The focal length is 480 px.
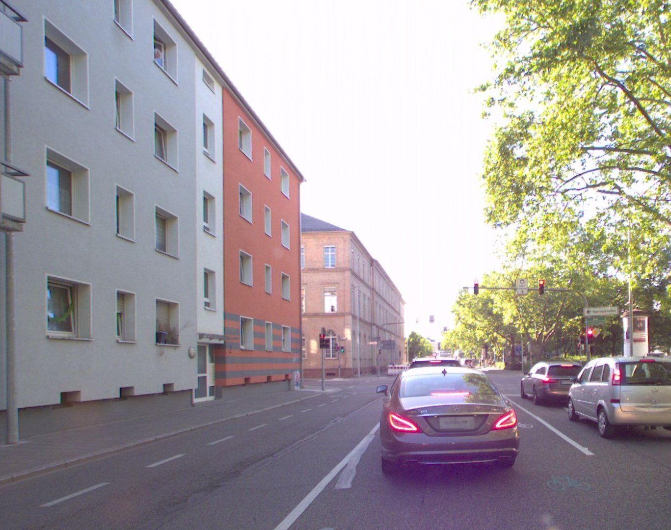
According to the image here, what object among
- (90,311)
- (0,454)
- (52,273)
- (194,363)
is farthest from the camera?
(194,363)

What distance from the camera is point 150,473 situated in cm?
728

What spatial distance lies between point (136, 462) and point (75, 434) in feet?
12.6

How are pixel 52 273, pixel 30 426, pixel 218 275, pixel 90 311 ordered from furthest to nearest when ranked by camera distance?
1. pixel 218 275
2. pixel 90 311
3. pixel 52 273
4. pixel 30 426

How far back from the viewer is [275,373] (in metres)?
24.2

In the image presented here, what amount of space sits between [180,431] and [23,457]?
130 inches

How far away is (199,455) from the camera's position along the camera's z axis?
8.61m

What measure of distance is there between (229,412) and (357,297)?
102 ft

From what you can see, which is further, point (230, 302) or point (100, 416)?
point (230, 302)

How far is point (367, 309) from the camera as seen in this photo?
180ft

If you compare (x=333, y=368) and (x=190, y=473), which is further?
(x=333, y=368)

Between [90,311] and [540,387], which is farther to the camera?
[540,387]

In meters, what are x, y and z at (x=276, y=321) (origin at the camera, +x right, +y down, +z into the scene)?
(-2.78, 2.84, 24.86)

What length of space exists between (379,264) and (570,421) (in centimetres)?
4999

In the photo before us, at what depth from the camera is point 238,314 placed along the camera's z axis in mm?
20809

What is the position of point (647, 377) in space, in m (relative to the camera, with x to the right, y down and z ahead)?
(6.11, 2.08, 8.15)

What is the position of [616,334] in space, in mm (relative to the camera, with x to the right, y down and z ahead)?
(33382, 7663, 50992)

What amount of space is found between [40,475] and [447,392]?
6330 millimetres

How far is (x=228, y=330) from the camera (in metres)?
19.8

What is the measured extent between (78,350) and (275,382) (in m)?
13.0

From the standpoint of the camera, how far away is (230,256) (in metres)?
20.6

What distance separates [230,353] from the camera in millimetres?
19704

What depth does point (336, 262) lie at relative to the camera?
153 feet
